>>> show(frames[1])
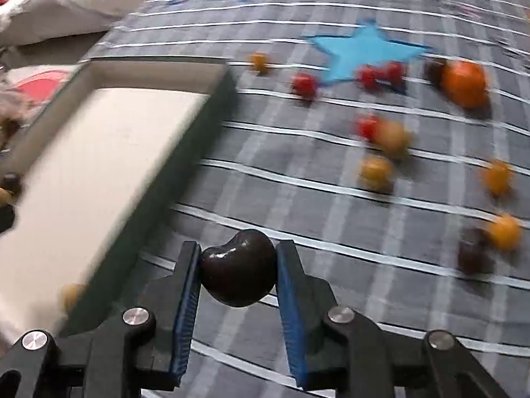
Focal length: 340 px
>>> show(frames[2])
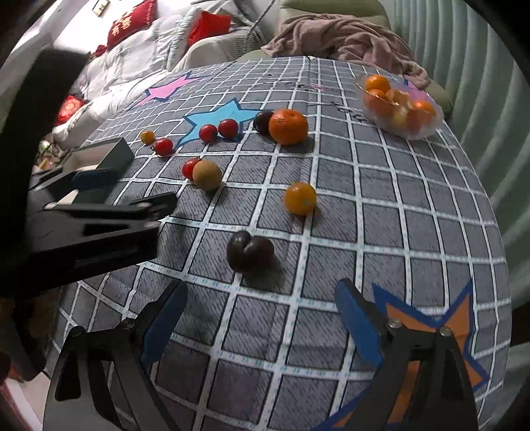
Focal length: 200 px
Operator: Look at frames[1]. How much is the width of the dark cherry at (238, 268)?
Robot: The width across the dark cherry at (238, 268) works out to 2.7 cm.
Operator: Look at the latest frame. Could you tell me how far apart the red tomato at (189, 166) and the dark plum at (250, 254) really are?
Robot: Measured in 3D, the distance from the red tomato at (189, 166) to the dark plum at (250, 254) is 10.6 cm.
